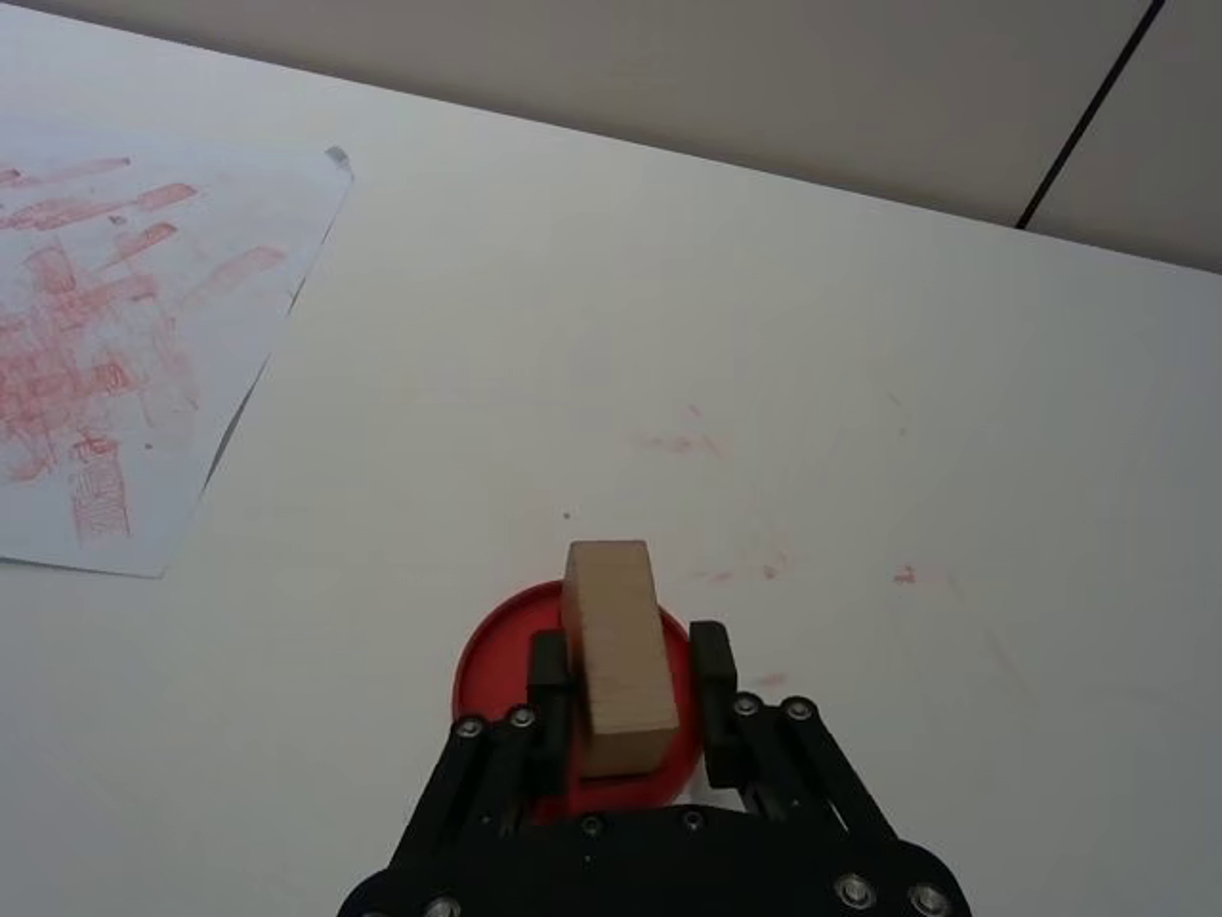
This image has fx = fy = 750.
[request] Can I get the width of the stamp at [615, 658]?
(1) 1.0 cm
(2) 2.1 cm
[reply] (2)
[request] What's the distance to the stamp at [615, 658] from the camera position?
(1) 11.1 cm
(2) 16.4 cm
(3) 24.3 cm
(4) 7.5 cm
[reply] (2)
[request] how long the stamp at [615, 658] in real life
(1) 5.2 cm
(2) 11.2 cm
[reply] (1)
